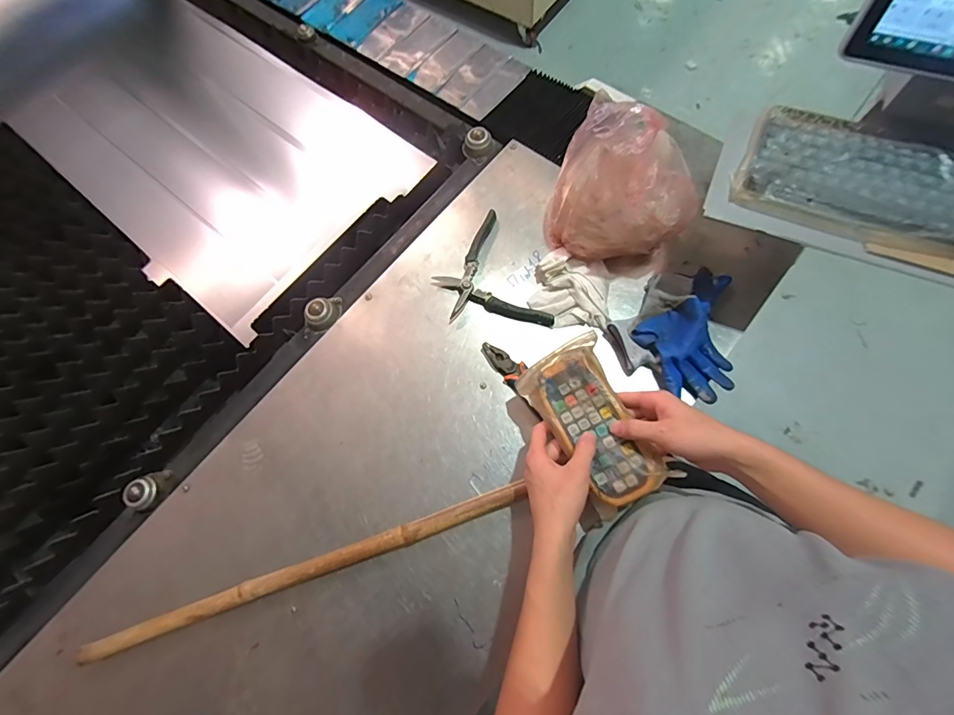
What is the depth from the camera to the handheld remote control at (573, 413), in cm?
55.1
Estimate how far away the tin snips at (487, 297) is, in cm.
71.1
